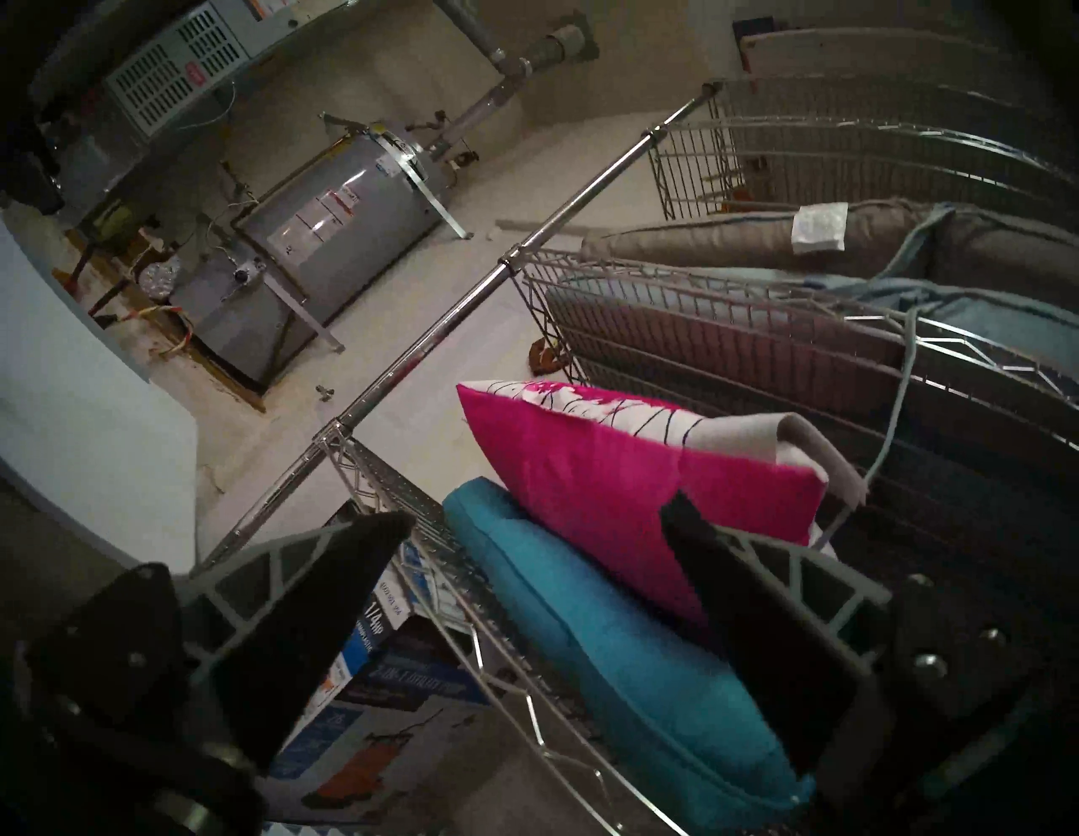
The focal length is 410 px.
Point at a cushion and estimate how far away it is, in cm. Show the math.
Pixel: (593, 459)
Edge pixels: (640, 594), (666, 403)
Size in pixels = √((666 − 640)² + (594 − 403)²) = 193 px
Physical size ≈ 14.8 cm
Depth = focal length × physical size / size in pixels = 410 × 14.8 / 193 = 31.4 cm
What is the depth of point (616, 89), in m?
2.145
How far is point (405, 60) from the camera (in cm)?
212.3
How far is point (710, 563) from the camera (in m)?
0.086
